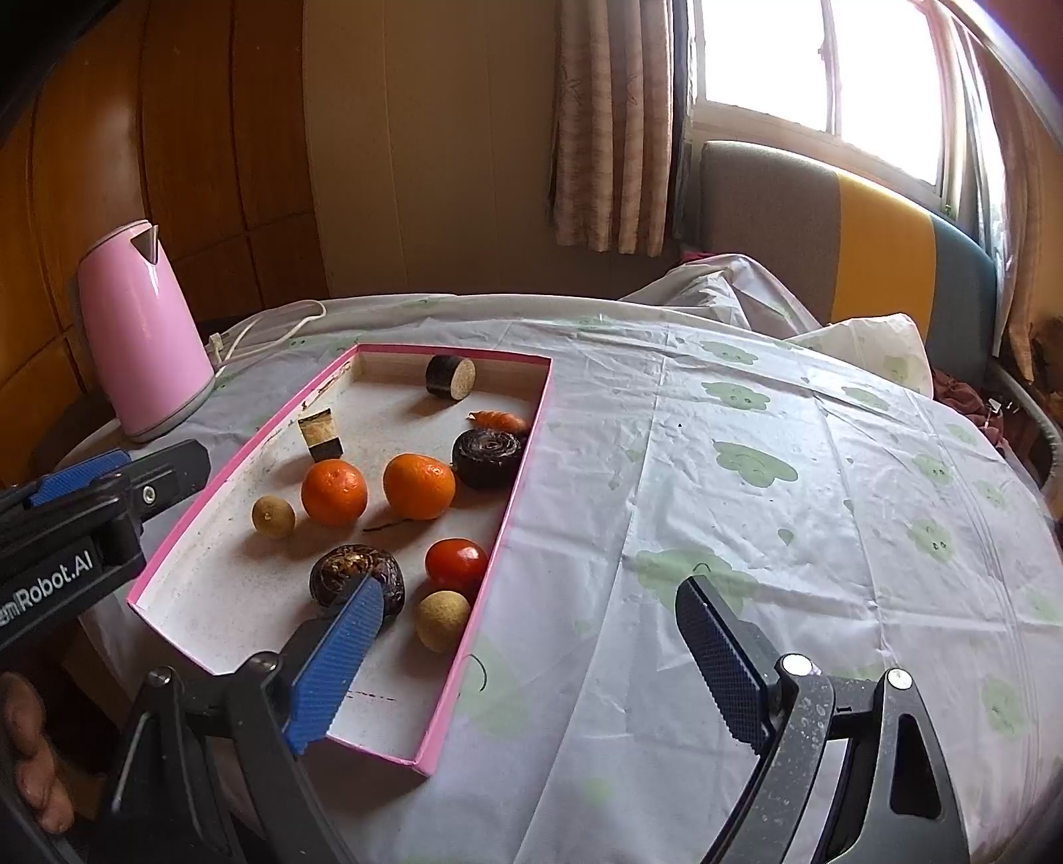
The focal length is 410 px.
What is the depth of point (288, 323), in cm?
50.0
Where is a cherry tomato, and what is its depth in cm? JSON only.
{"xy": [456, 565], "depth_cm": 17.9}
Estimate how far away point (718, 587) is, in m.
0.192
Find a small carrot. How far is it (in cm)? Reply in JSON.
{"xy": [499, 421], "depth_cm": 27.7}
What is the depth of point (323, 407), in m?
0.315
